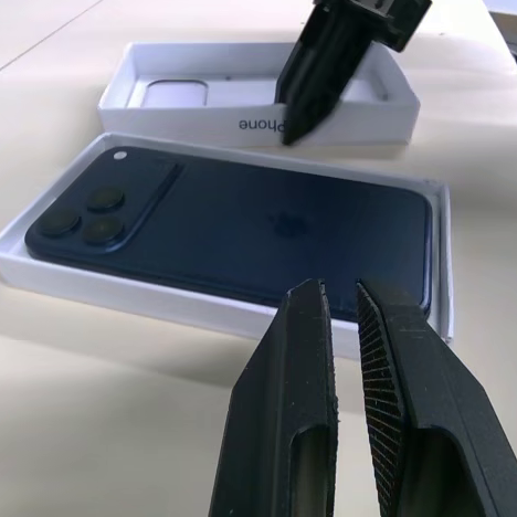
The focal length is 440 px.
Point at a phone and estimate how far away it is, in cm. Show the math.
Position in the image: (182, 201)
Edge pixels: (53, 202), (430, 263)
Apparent size = √((430 - 53)² + (263 - 202)²) = 382 px
Physical size ≈ 16.0 cm
Depth = focal length · physical size / apparent size = 440 · 16.0 / 382 = 18.4 cm
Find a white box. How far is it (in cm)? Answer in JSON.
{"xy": [204, 94], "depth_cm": 30.1}
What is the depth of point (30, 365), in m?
0.153
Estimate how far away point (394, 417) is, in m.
0.062
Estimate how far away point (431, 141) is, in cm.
27.6
